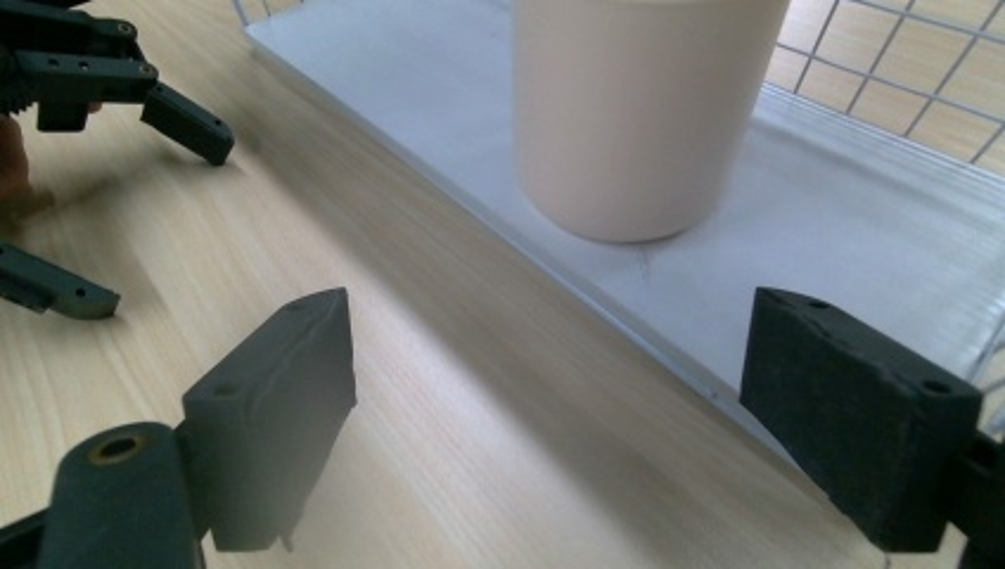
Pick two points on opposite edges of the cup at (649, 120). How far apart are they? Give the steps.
Real span ≈ 7.7 cm
Edge pixels: (515, 120), (747, 120)
Span in pixels = 747 - 515 = 232 px
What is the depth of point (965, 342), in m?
0.163
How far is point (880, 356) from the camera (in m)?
0.072
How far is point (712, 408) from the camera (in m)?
0.170
